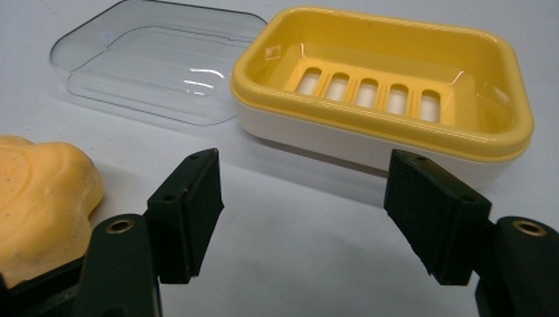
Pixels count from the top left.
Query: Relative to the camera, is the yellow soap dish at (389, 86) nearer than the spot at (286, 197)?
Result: no
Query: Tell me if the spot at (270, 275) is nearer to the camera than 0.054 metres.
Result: no
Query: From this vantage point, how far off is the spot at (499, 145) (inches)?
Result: 4.1
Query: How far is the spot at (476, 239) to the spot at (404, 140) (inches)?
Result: 2.1
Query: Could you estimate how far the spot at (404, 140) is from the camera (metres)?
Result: 0.113
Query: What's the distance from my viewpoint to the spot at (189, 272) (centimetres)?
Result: 7.1
